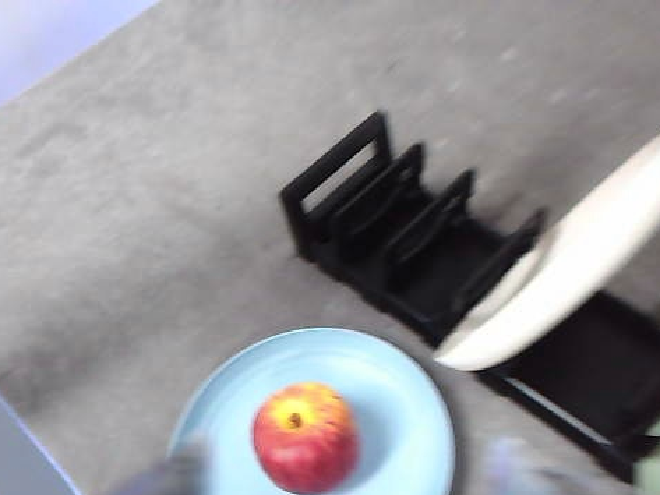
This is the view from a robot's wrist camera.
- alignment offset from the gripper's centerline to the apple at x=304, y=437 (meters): left by 0.03 / down by 0.13
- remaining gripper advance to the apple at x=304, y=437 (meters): 0.23
